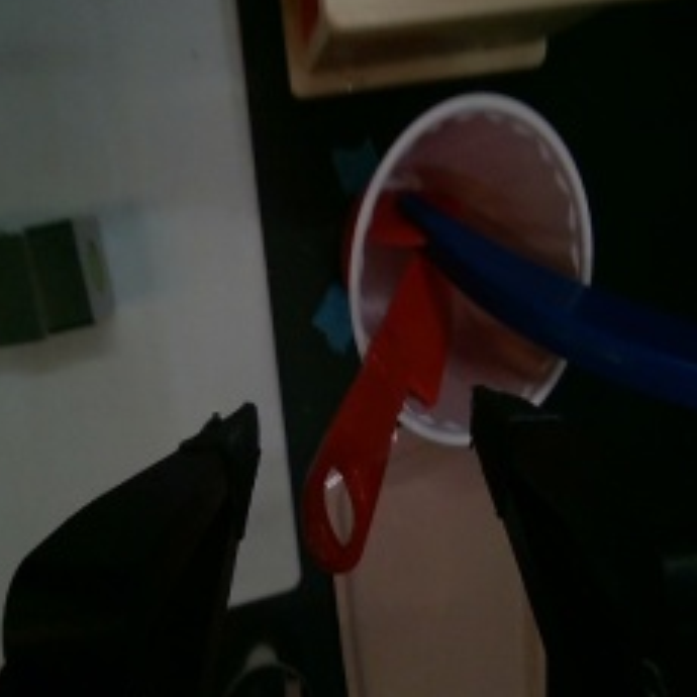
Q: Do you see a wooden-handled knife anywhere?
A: no
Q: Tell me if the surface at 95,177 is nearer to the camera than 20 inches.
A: yes
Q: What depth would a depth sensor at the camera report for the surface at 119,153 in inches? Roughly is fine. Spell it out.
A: ten inches
